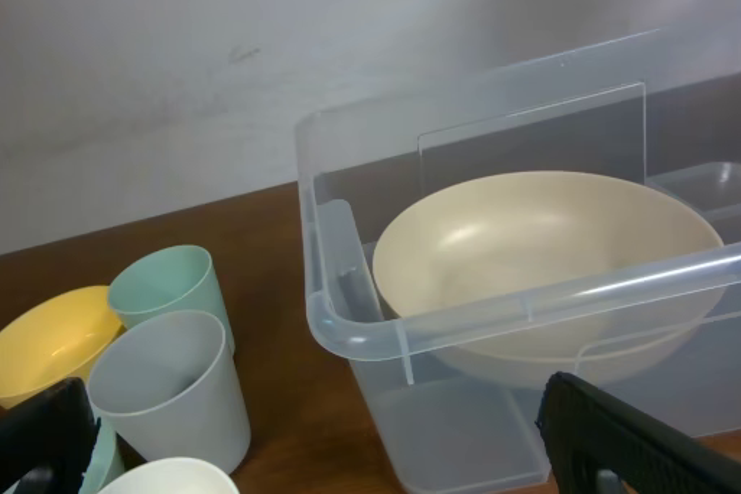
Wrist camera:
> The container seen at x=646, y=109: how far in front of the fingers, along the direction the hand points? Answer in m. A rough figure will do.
0.33
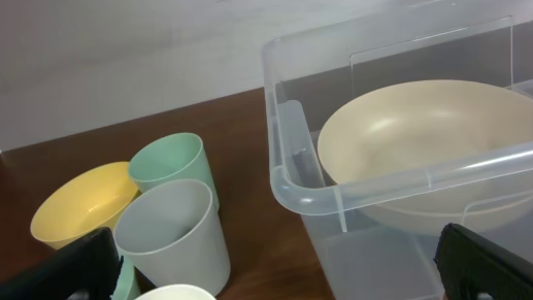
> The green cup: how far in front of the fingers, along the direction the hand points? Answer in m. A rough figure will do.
0.24
